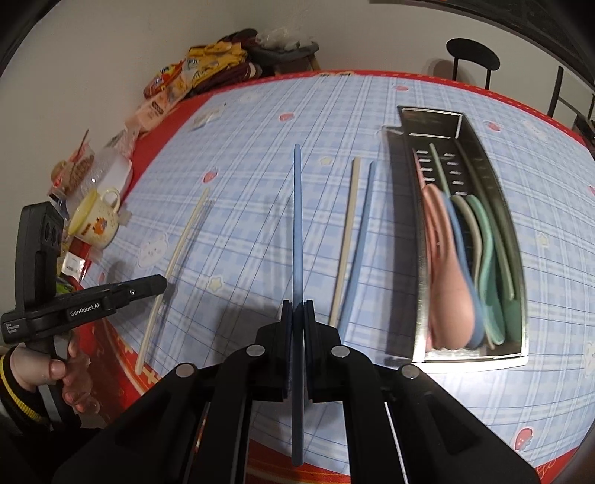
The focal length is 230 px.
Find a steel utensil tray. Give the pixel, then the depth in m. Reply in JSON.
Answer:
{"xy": [479, 148], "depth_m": 0.170}

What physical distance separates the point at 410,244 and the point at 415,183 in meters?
0.055

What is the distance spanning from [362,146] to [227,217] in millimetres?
190

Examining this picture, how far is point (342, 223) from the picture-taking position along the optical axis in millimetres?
218

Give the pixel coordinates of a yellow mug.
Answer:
(95,219)

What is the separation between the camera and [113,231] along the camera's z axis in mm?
327

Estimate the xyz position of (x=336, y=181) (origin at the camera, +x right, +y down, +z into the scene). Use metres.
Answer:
(0.045, -0.073, 0.244)

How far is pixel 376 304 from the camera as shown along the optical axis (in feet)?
0.573

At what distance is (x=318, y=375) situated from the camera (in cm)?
7.2

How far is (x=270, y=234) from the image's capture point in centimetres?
23.5

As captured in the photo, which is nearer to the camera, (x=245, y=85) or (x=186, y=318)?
(x=186, y=318)

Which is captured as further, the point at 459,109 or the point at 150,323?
the point at 459,109

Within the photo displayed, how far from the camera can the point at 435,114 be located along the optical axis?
0.213m

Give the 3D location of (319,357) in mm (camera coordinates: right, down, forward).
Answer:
(9, 41, 79)

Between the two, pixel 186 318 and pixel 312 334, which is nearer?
pixel 312 334

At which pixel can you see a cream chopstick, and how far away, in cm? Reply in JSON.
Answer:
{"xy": [346, 238], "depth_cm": 20.7}

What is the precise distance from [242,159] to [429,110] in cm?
26.8

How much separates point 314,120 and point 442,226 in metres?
0.251

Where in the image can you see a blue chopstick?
[296, 223]

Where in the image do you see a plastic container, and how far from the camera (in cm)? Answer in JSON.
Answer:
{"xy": [111, 171], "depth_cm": 34.1}

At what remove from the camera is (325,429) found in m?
0.137

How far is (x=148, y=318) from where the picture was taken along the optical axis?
22.9cm
